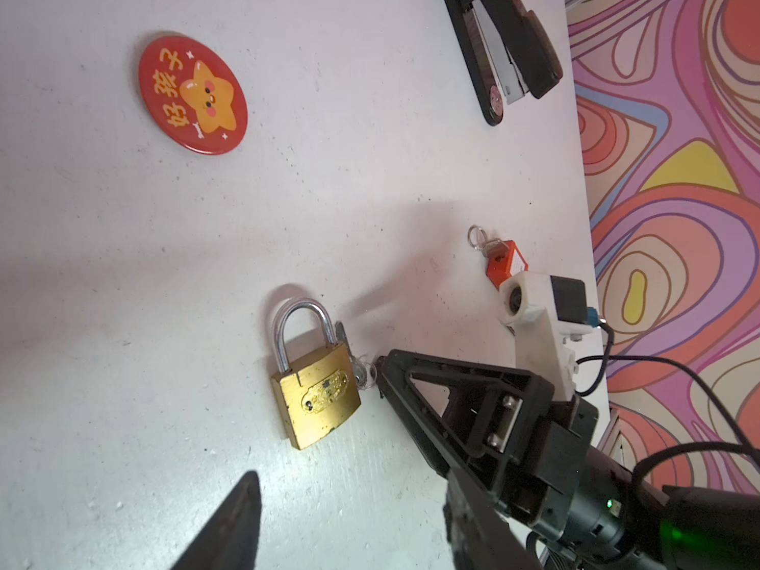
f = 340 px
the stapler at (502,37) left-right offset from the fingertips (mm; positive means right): 143
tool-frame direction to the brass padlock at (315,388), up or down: down
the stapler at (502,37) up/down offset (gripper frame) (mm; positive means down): -147
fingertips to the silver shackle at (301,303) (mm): 110
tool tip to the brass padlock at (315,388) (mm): 94
